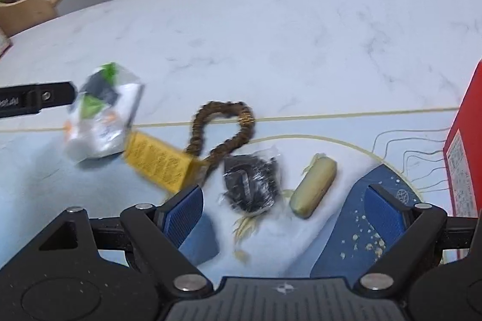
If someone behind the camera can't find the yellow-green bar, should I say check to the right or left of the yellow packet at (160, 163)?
right
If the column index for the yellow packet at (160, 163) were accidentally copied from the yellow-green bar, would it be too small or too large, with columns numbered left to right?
too large
